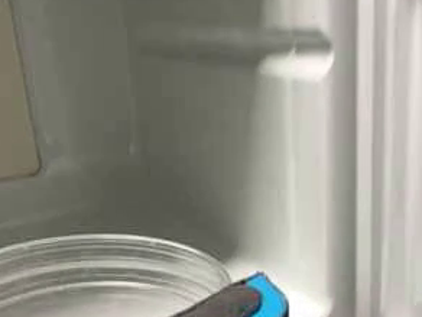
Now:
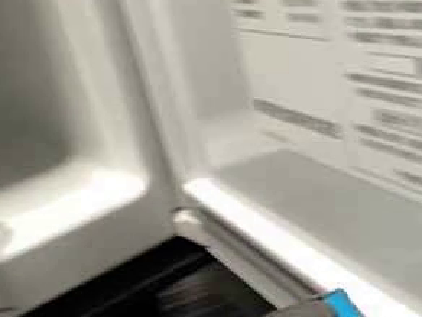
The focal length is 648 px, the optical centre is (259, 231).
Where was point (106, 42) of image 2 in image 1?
[335, 179]
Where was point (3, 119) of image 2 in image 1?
[163, 197]
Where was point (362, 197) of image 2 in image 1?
out of view
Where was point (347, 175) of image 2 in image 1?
out of view
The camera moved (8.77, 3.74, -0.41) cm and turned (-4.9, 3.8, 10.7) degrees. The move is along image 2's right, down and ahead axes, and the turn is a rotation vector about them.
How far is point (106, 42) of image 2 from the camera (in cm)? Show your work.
In image 1: (335, 179)
Lens distortion: small
With the camera's turn undone = (335, 179) rotated by (4.9, -3.8, -10.7) degrees = (276, 114)
Parallax in x = 276 - 106 = 170 px
Pixels from centre = 276 - 259 = 17 px
Depth = (focal length · move right - pixels from centre · move ahead) / parallax = (648 · 8.77 - 17 · (-0.41)) / 170 = (5682.96 - (-6.97)) / 170 = 5689.93 / 170 = 33.5 cm
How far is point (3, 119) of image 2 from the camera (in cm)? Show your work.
In image 1: (163, 197)
Lens distortion: small
With the camera's turn undone = (163, 197) rotated by (4.9, -3.8, -10.7) degrees = (108, 163)
Parallax in x = 108 - 3 = 105 px
Pixels from centre = 108 - 259 = -151 px
Depth = (focal length · move right - pixels from centre · move ahead) / parallax = (648 · 8.77 - (-151) · (-0.41)) / 105 = (5682.96 - 61.91) / 105 = 5621.05 / 105 = 53.5 cm
